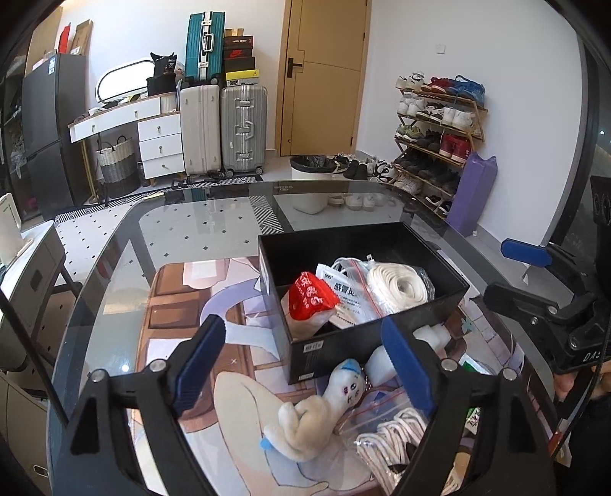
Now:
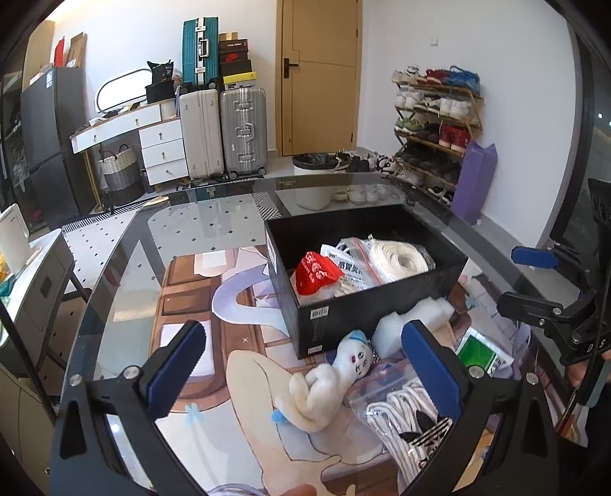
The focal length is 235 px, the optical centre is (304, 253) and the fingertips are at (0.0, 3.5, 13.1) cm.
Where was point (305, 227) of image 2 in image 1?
[300, 243]
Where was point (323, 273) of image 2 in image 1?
[318, 299]
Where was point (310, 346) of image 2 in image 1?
[301, 373]
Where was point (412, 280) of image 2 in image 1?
[412, 310]
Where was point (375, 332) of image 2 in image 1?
[369, 360]
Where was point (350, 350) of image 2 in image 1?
[342, 381]
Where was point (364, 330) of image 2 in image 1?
[358, 359]
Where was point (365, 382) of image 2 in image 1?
[356, 412]
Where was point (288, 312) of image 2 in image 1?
[279, 334]
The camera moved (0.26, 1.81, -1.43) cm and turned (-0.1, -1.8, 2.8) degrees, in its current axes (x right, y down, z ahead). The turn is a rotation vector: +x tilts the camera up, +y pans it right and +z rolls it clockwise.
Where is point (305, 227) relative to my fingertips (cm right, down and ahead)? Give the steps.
Match in image 1: (300, 243)
Lens distortion: small
Corrected for the turn = (300, 243) rotated by (0.1, 1.8, -2.8) degrees = (307, 243)
Shift in y = 243 - 227 = 16 px
Pixels from centre = 243 - 253 = -10 px
Depth = (focal length · move down - pixels from centre · move ahead) / shift = (235 · 1.81 - (-10) · (-1.43)) / 16 = (425.35 - 14.3) / 16 = 411.05 / 16 = 25.7 cm
Right of the camera = (x - centre x) · depth / focal length = (305 - 304) · 25.7 / 235 = 0.1 cm
Down from the camera = (y - centre y) · depth / focal length = (227 - 253) · 25.7 / 235 = -2.8 cm
From the fingertips = (right, down, depth) - fingertips = (0.1, -2.8, 25.7) - (0.0, 3.5, 13.1) = (0.1, -6.3, 12.6) cm
Would closing now pinch that exact spot? no
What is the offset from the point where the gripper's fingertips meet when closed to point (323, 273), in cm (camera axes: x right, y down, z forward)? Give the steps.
Match in image 1: (318, 299)
Lens distortion: small
Corrected for the turn = (318, 299) rotated by (0.1, 1.8, -2.8) degrees = (328, 298)
Shift in y = 298 - 273 = 25 px
Pixels from centre = 298 - 253 = 45 px
Depth = (focal length · move down - pixels from centre · move ahead) / shift = (235 · 1.81 - 45 · (-1.43)) / 25 = (425.35 - (-64.35)) / 25 = 489.7 / 25 = 19.6 cm
Right of the camera = (x - centre x) · depth / focal length = (323 - 304) · 19.6 / 235 = 1.6 cm
Down from the camera = (y - centre y) · depth / focal length = (273 - 253) · 19.6 / 235 = 1.7 cm
From the fingertips = (right, down, depth) - fingertips = (1.6, 1.7, 19.6) - (0.0, 3.5, 13.1) = (1.6, -1.8, 6.5) cm
Would closing now pinch that exact spot? no
